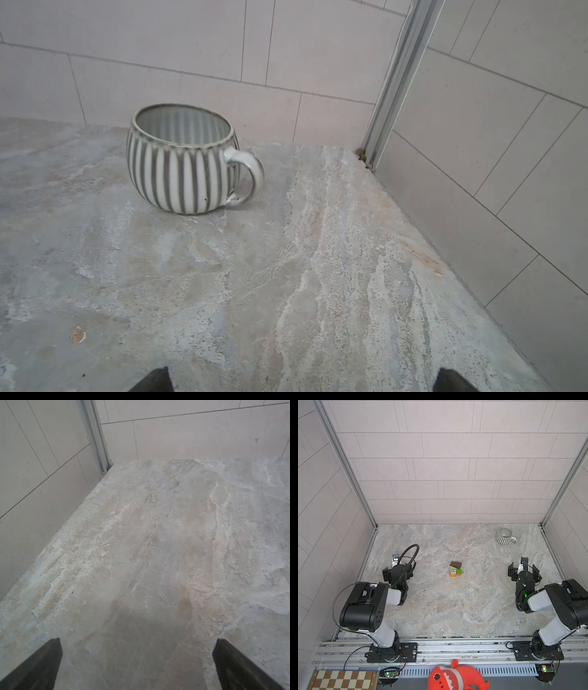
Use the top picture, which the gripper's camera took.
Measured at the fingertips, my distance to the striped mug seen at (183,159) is 7.6 inches.
